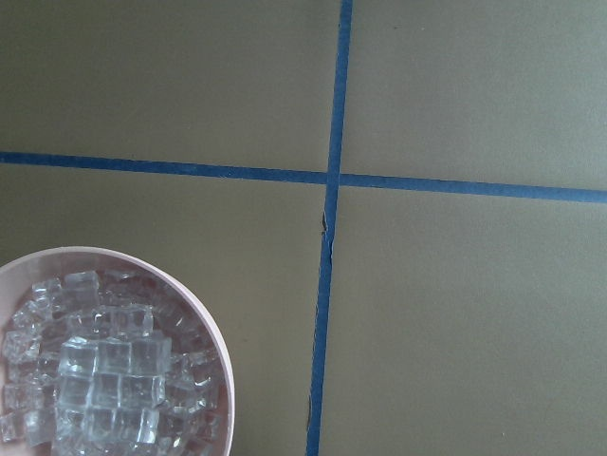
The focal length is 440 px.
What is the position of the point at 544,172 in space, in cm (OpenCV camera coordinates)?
(19.9, -4.5, 36.2)

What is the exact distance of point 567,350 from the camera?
13.98 inches

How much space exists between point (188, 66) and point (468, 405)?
0.368 metres

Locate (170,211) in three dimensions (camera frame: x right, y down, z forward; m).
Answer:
(-0.115, -0.013, 0.375)

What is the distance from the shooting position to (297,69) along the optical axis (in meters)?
0.376

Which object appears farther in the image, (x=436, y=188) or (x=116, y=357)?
(x=436, y=188)

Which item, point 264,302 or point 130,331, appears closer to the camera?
point 130,331

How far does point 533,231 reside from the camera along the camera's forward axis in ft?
1.183

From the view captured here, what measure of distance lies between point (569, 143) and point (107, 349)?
0.395 metres

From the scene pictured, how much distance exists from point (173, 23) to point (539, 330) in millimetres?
404

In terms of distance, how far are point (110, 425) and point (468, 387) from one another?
0.274m

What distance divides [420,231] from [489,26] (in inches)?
7.22

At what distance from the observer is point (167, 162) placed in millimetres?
377

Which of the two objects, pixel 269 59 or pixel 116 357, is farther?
pixel 269 59

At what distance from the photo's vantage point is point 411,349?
36.1 centimetres

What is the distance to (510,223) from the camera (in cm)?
36.2

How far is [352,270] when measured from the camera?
0.366 m

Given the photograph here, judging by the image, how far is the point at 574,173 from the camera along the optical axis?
1.185 ft

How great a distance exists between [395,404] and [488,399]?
0.075 metres

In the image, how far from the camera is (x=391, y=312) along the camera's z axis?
36.3cm

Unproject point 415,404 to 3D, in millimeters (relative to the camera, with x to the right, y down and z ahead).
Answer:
(91, 145, 358)
